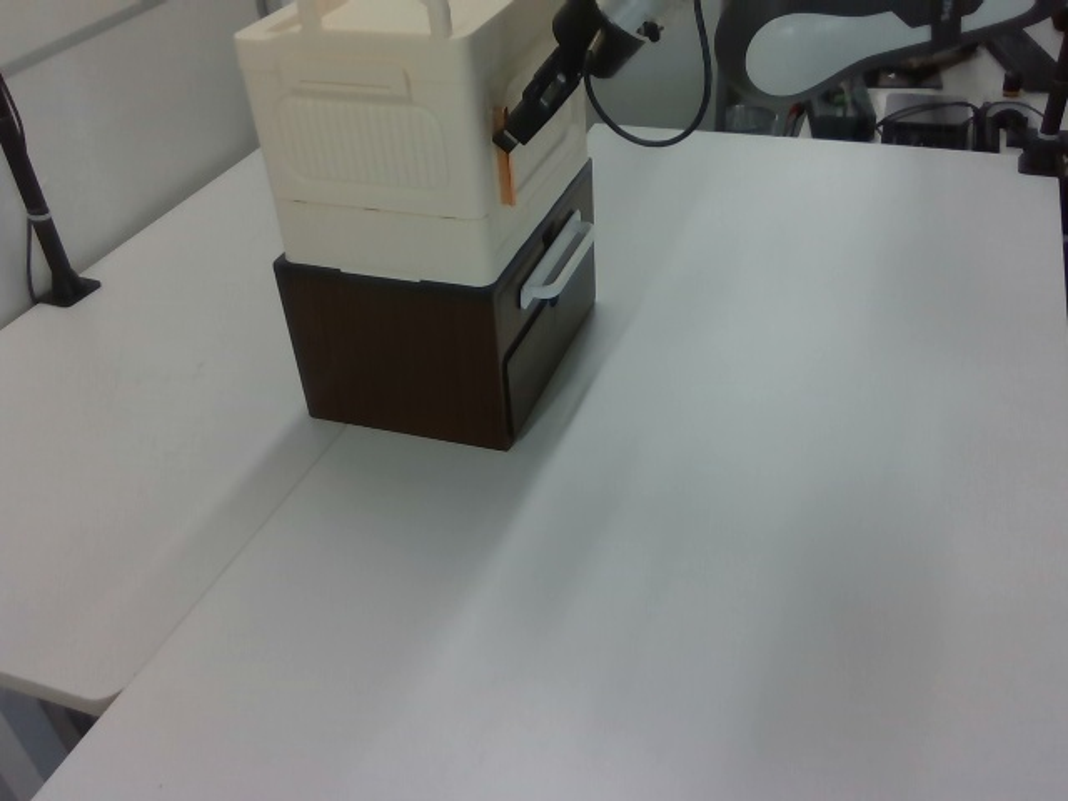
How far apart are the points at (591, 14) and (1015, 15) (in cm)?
32.6
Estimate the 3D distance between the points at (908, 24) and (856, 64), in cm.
4.4
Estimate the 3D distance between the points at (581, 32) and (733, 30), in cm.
15.4
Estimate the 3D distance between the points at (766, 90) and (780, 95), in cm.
1.2
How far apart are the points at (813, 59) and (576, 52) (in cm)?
21.6
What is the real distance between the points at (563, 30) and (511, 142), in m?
0.125
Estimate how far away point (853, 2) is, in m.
0.734
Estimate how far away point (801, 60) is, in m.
0.752
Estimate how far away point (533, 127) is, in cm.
91.9
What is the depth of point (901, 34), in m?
0.746
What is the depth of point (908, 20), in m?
0.738
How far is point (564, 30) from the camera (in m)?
0.875
